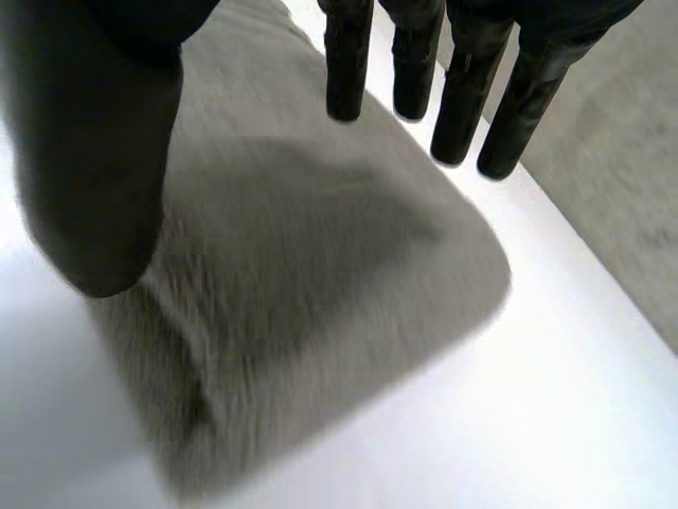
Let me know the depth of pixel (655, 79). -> It's 0.513 m away.
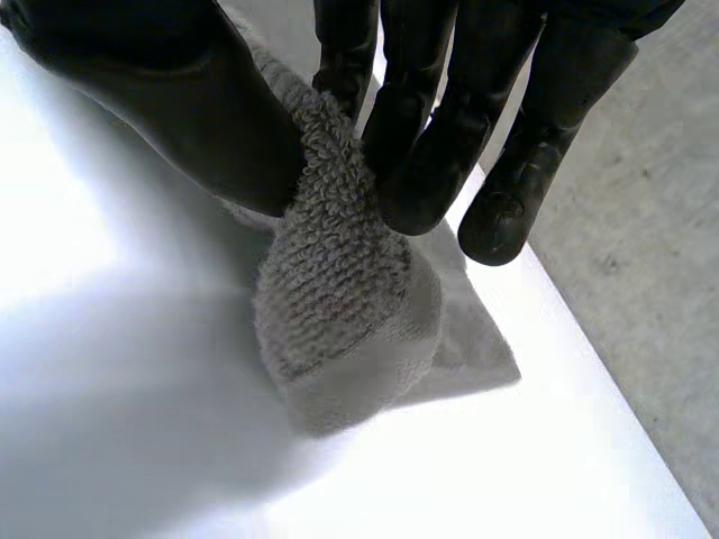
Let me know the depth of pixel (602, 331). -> It's 0.573 m away.
